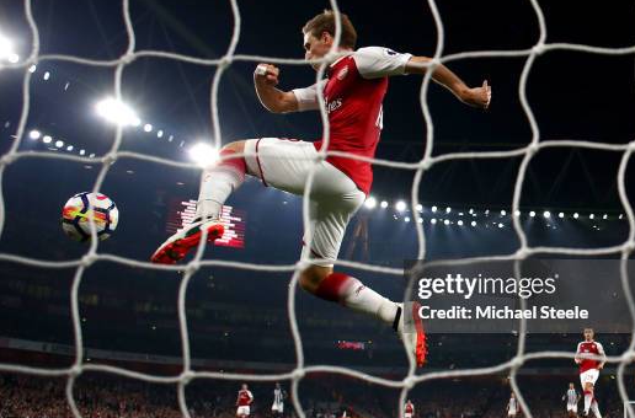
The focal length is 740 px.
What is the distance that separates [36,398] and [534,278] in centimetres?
1629

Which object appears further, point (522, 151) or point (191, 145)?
point (191, 145)

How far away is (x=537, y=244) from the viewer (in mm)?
26813

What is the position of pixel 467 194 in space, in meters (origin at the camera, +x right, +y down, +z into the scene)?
(4.93, -0.47, 24.15)

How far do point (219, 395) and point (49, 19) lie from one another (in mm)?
20923

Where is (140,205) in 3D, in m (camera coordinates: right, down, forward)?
(-6.78, -0.12, 28.43)

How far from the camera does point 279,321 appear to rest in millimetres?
33051

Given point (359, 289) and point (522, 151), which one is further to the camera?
point (359, 289)

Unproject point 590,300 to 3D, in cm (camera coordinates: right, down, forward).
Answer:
(871, 293, 2327)

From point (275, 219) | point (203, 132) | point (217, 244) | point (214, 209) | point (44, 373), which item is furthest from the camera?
point (275, 219)

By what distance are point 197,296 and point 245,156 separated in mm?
28938

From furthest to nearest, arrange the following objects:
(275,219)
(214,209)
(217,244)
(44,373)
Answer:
1. (275,219)
2. (217,244)
3. (214,209)
4. (44,373)

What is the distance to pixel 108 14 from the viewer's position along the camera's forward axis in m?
14.2

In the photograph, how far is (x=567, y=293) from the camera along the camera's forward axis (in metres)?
23.4

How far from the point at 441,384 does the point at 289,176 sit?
100 feet

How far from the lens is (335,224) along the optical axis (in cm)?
379

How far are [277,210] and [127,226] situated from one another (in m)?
6.54

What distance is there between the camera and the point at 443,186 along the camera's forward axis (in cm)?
2357

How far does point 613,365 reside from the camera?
3116cm

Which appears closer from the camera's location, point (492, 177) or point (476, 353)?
point (492, 177)

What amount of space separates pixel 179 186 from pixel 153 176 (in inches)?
40.6

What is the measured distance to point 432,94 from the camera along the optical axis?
1761 centimetres

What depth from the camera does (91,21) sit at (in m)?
14.2
